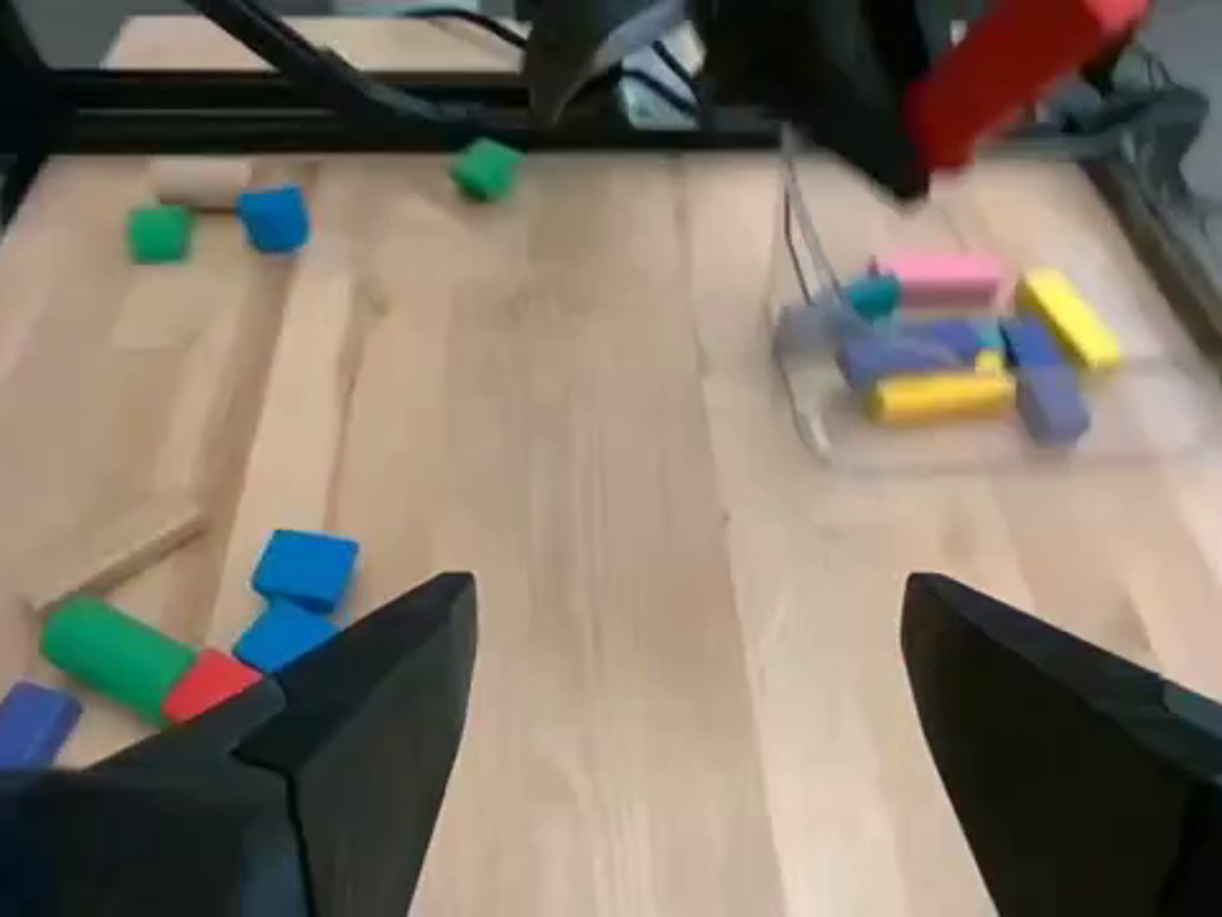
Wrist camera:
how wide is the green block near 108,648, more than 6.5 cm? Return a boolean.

False

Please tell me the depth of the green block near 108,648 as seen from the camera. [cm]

32.3

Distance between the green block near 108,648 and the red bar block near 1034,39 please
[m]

0.372

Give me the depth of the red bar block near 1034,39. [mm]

203

